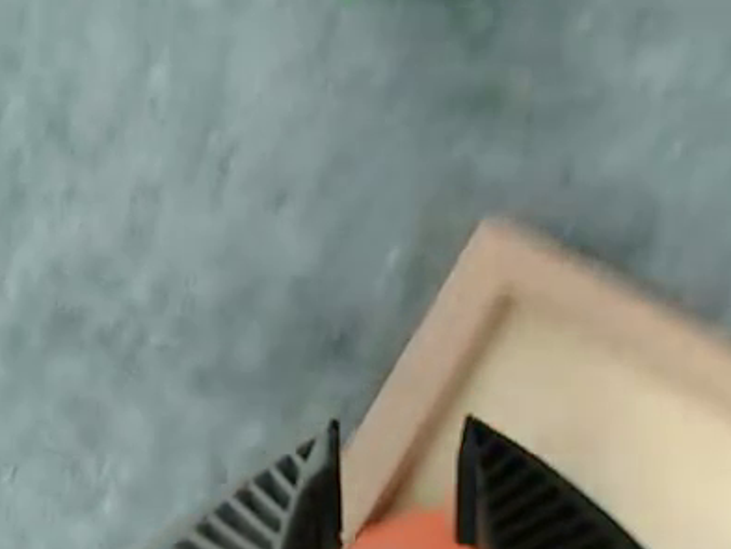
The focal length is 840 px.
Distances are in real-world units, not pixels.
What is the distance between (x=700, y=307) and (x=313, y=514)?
0.247 ft

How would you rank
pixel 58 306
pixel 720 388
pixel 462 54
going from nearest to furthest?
pixel 720 388, pixel 462 54, pixel 58 306

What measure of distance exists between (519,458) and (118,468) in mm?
98

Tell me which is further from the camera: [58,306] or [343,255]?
[58,306]

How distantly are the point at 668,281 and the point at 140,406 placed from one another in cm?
10.9

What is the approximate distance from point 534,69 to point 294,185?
0.052m

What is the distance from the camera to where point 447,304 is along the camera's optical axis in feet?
0.489

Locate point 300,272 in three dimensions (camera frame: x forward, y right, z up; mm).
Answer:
(169, -13, 0)

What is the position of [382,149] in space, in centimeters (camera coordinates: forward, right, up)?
(16.7, 0.3, 2.5)

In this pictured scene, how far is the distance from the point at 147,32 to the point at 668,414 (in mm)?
137

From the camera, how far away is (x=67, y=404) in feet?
0.609

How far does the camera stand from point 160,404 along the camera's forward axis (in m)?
0.177

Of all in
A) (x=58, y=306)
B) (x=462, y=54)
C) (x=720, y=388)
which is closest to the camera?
(x=720, y=388)

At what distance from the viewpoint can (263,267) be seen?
173 millimetres

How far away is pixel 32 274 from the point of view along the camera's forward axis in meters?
0.195

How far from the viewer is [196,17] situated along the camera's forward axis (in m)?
0.188

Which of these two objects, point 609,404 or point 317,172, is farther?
point 317,172

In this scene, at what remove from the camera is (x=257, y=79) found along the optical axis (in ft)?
0.591

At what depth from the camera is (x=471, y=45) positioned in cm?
16.3

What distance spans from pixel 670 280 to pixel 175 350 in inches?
3.92

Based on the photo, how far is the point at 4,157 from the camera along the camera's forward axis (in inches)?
8.01

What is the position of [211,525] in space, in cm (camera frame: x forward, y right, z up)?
(10.2, -1.9, -3.1)

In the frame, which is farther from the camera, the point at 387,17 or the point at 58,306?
the point at 58,306
